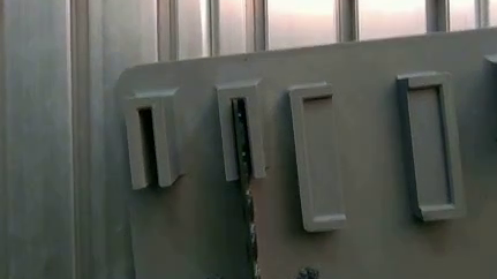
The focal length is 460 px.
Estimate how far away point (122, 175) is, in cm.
20.4
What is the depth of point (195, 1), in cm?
20.4
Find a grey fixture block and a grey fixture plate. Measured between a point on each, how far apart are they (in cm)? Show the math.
Grey fixture block: pixel (433, 158), depth ≈ 18.5 cm
Grey fixture plate: pixel (404, 276), depth ≈ 19.5 cm
Difference across the image ≈ 5.2 cm
Depth difference = 19.5 - 18.5 = 1.0 cm
Distance = √(difference across the image² + depth difference²) = √(5.2² + 1.0²) = 5.3 cm
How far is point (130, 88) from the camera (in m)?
0.200
